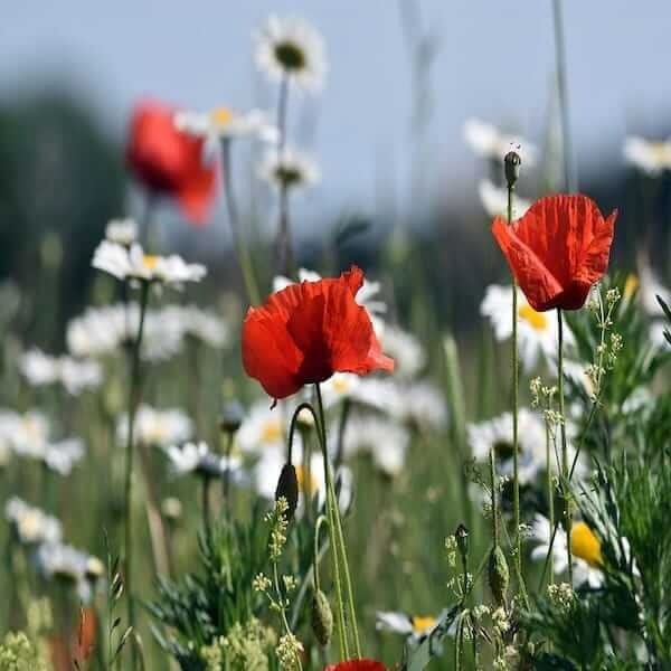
Which one is closer to the lens, the white daisy @ [144, 265] or the spot at [566, 274], in this image?
(1) the spot at [566, 274] (2) the white daisy @ [144, 265]
(1) the spot at [566, 274]
How far does the camera sit from the red poppy flower @ [311, 336]?
(1) 844 millimeters (2) 1724 millimeters
(1) 844 millimeters
What depth does the camera see the poppy petal @ [527, 268] at?
(1) 836 millimeters (2) 429 millimeters
(1) 836 millimeters
Is the poppy stem @ [514, 419] out past 2000 millimeters from the camera?
(1) No (2) Yes
(1) No
